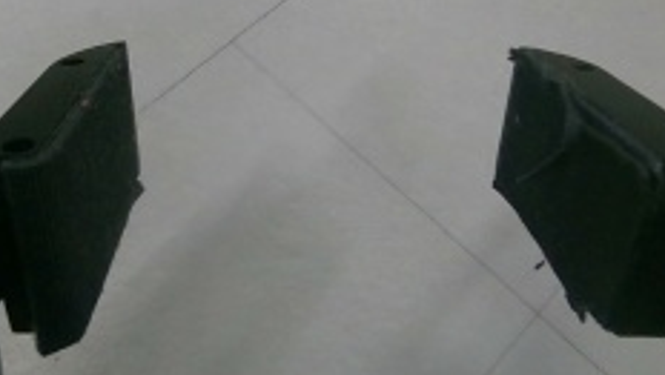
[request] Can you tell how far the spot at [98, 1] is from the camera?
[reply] 155mm
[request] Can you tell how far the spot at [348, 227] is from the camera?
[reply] 138mm
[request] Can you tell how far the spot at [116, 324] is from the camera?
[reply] 124mm
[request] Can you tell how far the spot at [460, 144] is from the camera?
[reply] 150mm
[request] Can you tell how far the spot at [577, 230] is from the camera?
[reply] 94mm
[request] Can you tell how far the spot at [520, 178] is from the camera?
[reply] 108mm
